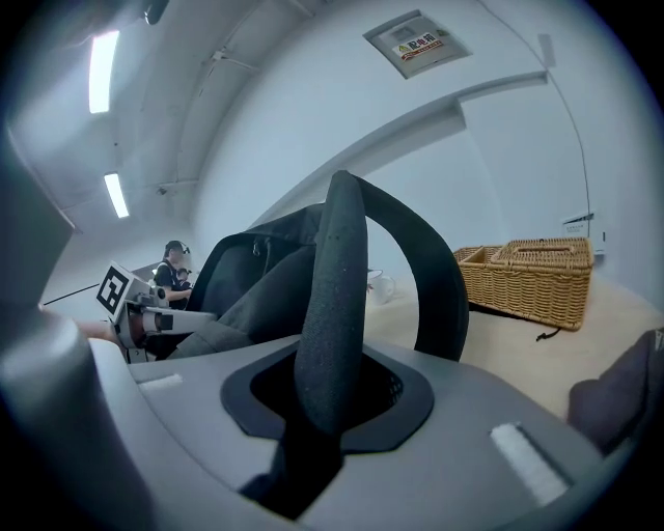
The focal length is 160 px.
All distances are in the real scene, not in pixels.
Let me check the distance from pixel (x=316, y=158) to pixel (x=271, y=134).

~2.0 ft.

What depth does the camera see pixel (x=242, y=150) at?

~4.4 ft.

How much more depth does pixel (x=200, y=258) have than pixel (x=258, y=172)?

~5.6 ft.

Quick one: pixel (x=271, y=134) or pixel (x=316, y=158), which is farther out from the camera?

Pixel (x=271, y=134).

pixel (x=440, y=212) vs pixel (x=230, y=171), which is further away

Pixel (x=230, y=171).

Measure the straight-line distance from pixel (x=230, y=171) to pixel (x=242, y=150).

~1.1 ft.

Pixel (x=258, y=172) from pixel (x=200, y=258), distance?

~10.0 ft.

